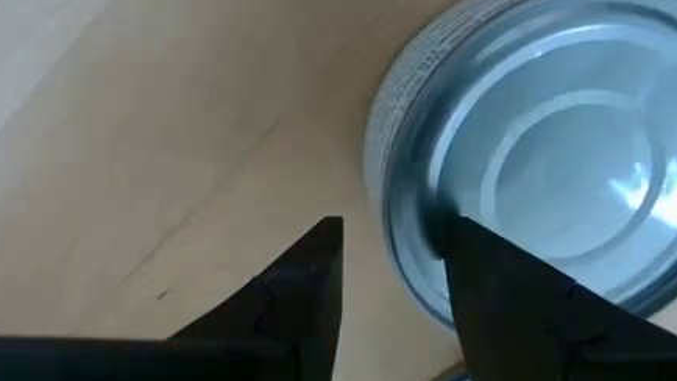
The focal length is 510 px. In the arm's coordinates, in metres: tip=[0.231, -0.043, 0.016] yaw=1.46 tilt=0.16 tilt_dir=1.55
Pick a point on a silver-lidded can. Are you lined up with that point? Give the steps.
Silver-lidded can: pixel (570, 119)
Spot straight below the gripper: (380, 236)
Gap right in the picture ≈ 0.044 m
Gap up in the picture ≈ 0.023 m
Picture right, in the arm's axes = (cos(yaw), sin(yaw)) = (cos(1.46), sin(1.46)) = (0.111, 0.994)
Picture up, in the arm's axes = (-sin(yaw), cos(yaw)) = (-0.994, 0.111)
Move = gap right × picture right + gap up × picture up = 0.044 × (0.111, 0.994) + 0.023 × (-0.994, 0.111) = (-0.018, 0.046) m
Target = tip + move = (0.231, -0.043) + (-0.018, 0.046) = (0.213, 0.003) m
Length of the move = √((-0.018)² + 0.046²) = 0.049 m
Lined up (within 0.02 m)? 0.049 ≥ 0.02, so no
